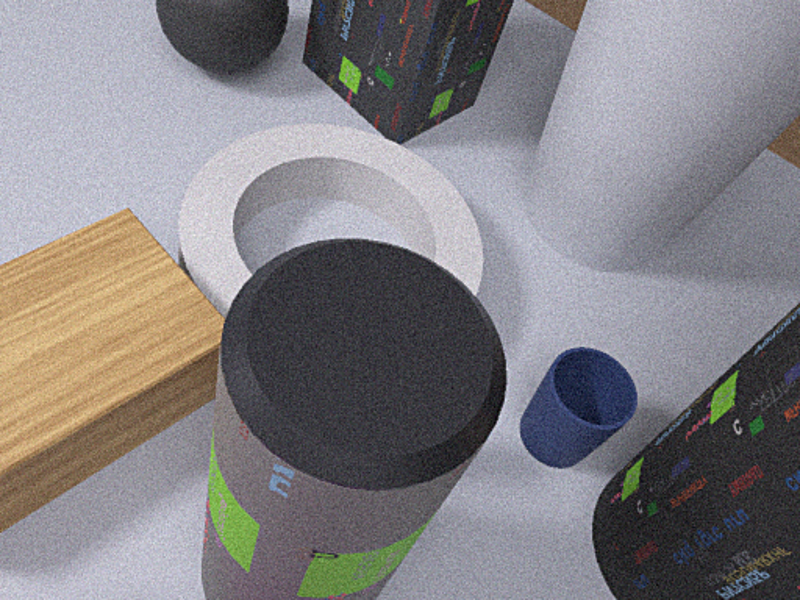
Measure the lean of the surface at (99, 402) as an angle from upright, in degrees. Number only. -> 89
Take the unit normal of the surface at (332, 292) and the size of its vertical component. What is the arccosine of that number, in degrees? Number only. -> 0
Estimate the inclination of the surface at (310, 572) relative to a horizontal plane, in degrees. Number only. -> 90
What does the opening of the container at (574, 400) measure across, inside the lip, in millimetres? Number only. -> 28
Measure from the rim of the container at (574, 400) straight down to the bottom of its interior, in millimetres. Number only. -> 34
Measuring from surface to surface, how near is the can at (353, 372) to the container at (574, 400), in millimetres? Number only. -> 67
